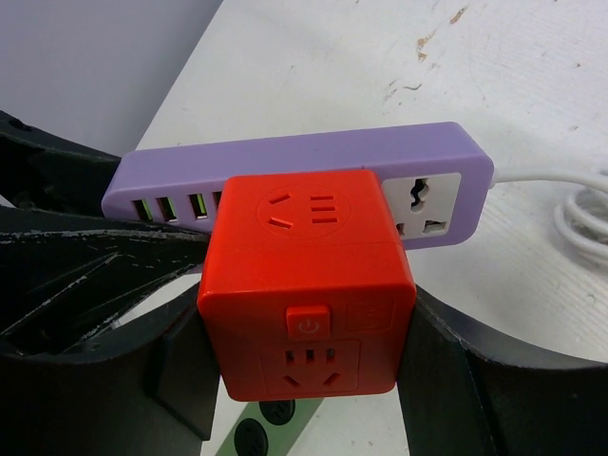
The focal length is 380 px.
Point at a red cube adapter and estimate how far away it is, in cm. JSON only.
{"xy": [307, 294], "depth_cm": 9.6}
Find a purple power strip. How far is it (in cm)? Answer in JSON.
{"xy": [429, 149], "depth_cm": 14.4}
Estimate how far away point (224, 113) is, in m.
0.446
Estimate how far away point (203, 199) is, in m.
0.143
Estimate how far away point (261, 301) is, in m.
0.096
